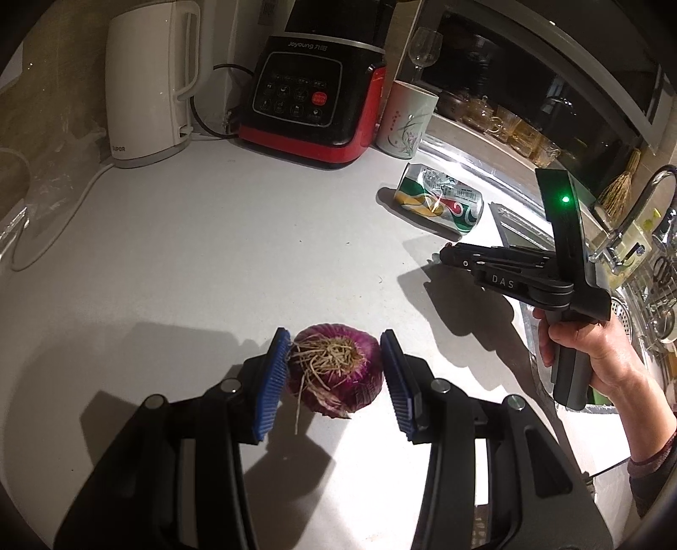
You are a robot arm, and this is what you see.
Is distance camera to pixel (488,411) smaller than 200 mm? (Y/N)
Y
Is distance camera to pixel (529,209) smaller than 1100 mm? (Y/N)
Y
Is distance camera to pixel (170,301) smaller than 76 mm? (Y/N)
N
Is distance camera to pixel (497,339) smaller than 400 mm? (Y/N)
Y
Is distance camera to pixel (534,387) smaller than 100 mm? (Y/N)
N
